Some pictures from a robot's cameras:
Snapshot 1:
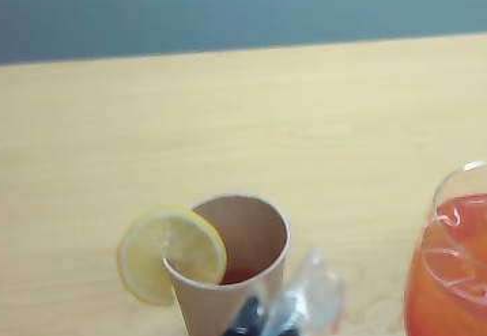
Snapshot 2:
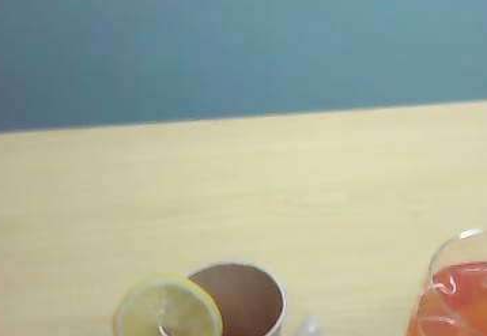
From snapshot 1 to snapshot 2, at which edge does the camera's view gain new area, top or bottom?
Top.

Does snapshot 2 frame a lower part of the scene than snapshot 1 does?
No.

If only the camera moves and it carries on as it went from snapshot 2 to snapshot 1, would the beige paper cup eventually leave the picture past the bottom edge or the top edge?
The top edge.

